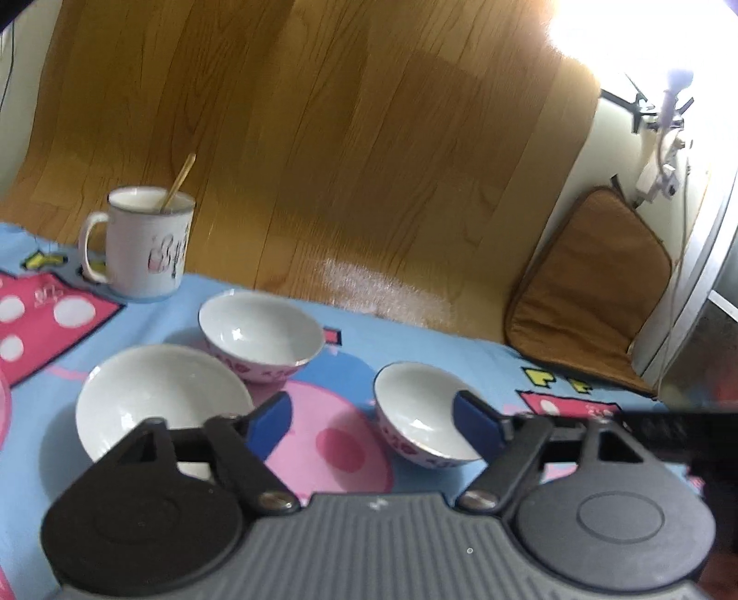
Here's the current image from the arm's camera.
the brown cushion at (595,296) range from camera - 0.501 m
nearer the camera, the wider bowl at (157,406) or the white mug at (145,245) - the wider bowl
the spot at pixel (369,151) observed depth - 0.364 m
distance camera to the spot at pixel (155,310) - 0.255 m
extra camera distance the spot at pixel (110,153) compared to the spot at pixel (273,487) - 0.232 m
